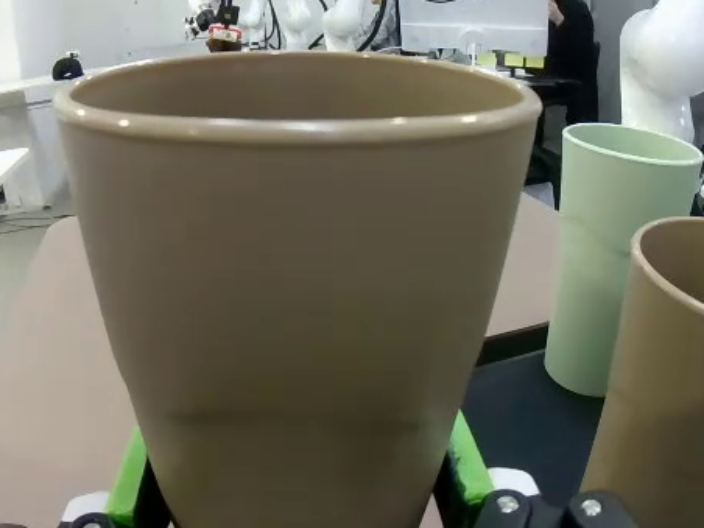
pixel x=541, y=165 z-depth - 2.079 metres
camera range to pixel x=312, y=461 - 0.082 metres
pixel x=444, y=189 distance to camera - 0.062 metres
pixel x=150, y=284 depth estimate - 0.066 metres
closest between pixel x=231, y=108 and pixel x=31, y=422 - pixel x=231, y=108
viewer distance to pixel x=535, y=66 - 2.110 metres
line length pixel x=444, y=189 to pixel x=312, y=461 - 0.046 metres
